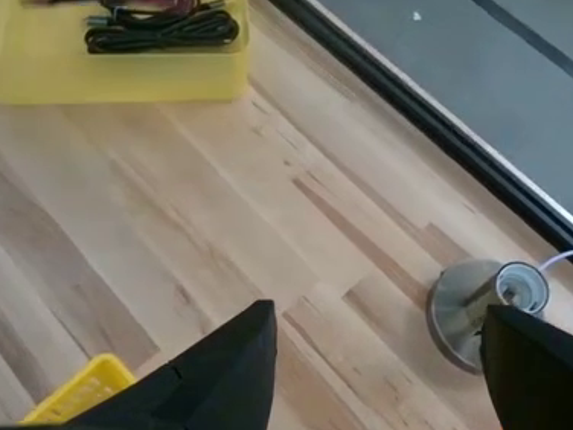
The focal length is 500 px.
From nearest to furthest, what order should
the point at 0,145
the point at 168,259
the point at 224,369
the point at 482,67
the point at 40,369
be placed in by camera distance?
the point at 224,369 < the point at 40,369 < the point at 168,259 < the point at 0,145 < the point at 482,67

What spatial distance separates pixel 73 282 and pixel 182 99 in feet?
0.684

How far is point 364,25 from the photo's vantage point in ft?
6.113

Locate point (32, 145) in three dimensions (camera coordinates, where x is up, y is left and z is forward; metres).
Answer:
(0.063, 0.233, 0.484)

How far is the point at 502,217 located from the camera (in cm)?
46.3

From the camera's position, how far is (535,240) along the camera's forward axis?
45.2 cm

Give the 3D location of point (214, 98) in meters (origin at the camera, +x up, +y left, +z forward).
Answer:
(0.118, 0.072, 0.520)

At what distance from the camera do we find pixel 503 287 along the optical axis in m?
0.353

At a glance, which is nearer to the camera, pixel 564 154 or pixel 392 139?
pixel 392 139

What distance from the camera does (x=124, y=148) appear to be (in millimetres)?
486

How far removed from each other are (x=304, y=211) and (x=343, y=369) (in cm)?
14.8

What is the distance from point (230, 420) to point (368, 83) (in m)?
0.507

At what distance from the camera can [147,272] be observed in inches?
16.84

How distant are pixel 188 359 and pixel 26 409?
364 millimetres

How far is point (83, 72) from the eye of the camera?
0.474 metres

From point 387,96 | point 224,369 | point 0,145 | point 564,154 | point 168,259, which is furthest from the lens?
point 564,154

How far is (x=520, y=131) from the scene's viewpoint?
163.4cm

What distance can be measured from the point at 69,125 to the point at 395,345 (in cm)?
36.6

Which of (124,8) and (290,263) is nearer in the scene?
(290,263)

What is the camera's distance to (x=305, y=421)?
0.373 meters

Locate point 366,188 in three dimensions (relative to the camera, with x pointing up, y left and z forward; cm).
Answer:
(2.5, -7.8, 47.4)

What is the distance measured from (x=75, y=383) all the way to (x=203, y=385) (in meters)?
0.300

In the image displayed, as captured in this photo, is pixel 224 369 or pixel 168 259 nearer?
pixel 224 369
